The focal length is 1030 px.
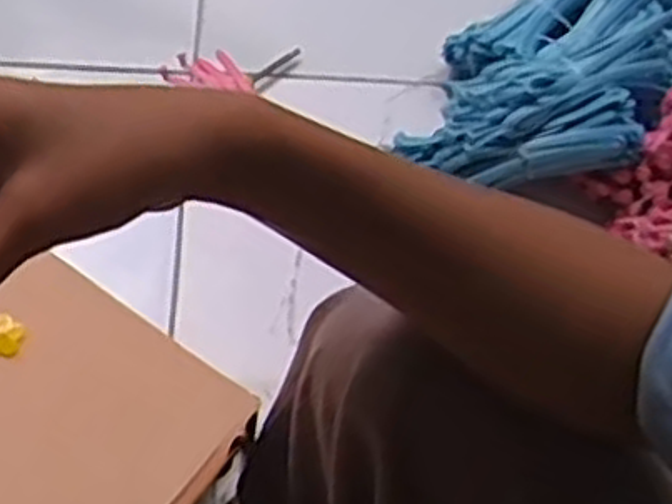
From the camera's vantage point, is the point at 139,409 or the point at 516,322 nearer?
the point at 516,322

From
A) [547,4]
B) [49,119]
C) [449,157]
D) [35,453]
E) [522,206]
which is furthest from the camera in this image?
[547,4]

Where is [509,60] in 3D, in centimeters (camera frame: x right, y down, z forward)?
(14.8, -16.5, 90.2)

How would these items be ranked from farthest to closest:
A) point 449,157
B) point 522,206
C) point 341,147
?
point 449,157, point 522,206, point 341,147

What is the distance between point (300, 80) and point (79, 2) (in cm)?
133.6

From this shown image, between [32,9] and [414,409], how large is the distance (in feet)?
6.391

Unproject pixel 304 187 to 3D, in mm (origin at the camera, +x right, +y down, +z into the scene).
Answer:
(-10, -21, 329)

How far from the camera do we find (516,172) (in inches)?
34.24

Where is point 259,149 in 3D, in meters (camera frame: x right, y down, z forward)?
(-0.024, -0.032, 0.315)

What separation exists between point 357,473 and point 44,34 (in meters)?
1.959

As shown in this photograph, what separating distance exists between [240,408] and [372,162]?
0.228 metres

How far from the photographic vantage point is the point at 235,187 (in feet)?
1.061

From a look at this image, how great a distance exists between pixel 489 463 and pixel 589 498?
4.2cm

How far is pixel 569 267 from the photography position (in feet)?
1.203

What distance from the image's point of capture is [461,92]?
34.71 inches

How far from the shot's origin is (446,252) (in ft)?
1.146

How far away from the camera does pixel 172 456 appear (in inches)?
20.18

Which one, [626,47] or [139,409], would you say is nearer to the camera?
[139,409]

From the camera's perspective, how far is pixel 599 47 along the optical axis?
894mm

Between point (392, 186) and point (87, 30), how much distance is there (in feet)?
6.465

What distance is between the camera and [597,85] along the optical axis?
0.873 metres

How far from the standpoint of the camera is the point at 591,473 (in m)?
0.413
